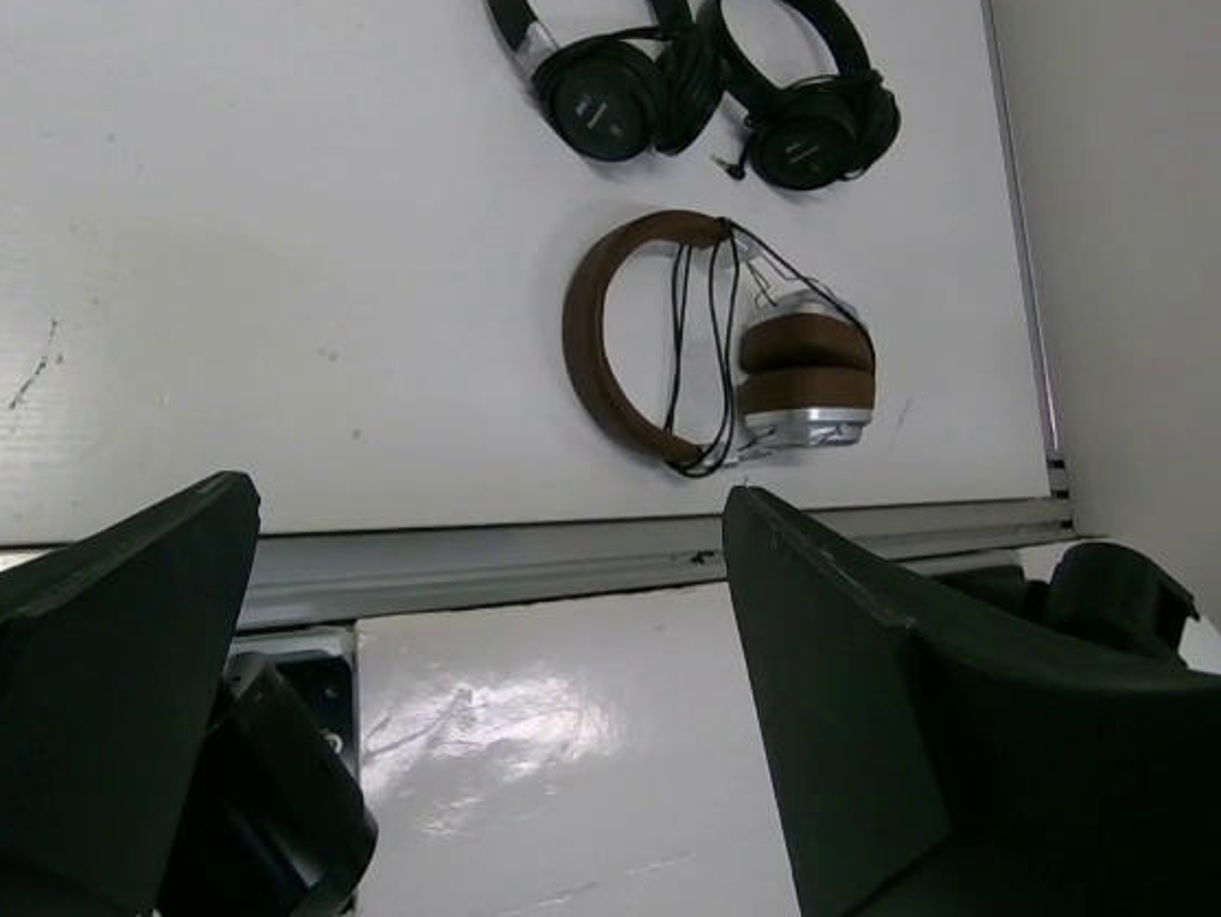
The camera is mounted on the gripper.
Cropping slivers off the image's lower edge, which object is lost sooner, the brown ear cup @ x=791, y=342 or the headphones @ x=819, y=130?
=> The brown ear cup.
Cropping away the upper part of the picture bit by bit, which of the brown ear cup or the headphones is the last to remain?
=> The brown ear cup.
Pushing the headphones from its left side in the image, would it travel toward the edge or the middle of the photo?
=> The edge.
